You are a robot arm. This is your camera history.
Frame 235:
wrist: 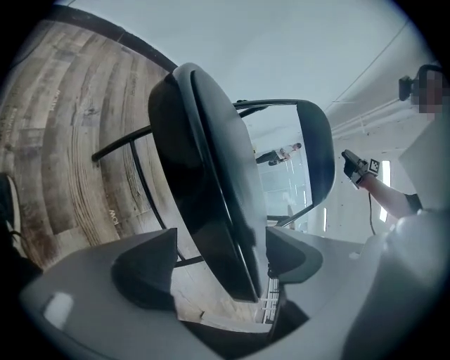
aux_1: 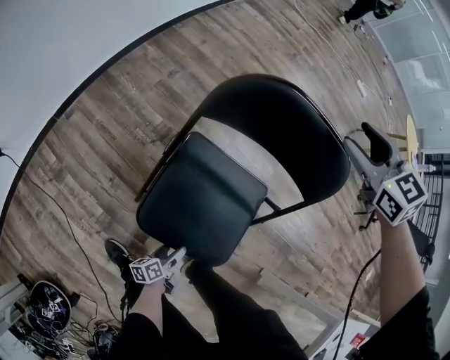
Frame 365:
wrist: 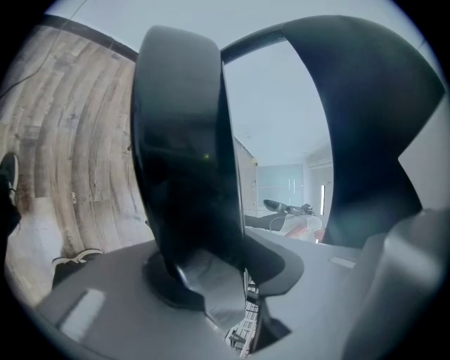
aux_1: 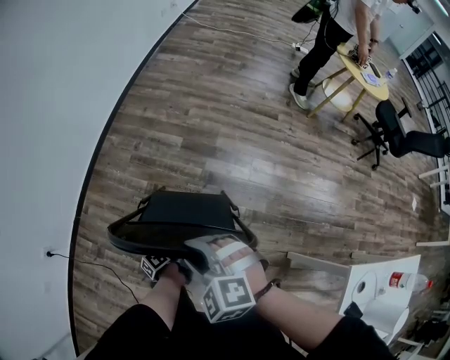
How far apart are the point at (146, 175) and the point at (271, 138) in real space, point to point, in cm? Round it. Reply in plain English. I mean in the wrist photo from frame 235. The segment joining the point at (146, 175) and the point at (271, 138) has a length of 390 centimeters.
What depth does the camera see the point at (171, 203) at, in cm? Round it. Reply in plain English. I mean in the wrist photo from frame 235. The range from the camera to the point at (171, 203) is 50 centimeters.
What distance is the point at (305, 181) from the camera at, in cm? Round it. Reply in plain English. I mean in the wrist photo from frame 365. The scene depth at the point at (305, 181) is 413 centimeters.
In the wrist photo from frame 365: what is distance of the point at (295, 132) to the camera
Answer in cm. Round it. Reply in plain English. The scene depth at the point at (295, 132) is 171 centimeters.
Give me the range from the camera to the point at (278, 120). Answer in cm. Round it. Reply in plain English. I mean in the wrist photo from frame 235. In camera coordinates, the point at (278, 120) has a depth of 203 centimeters.
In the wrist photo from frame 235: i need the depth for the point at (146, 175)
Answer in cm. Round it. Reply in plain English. The distance between the camera and the point at (146, 175) comes out to 39 centimeters.
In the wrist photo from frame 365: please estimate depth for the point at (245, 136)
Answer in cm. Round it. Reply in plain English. The estimated depth of the point at (245, 136) from the camera is 207 centimeters.
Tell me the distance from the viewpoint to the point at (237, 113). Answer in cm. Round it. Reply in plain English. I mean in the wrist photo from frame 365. The distance between the lens and the point at (237, 113) is 125 centimeters.
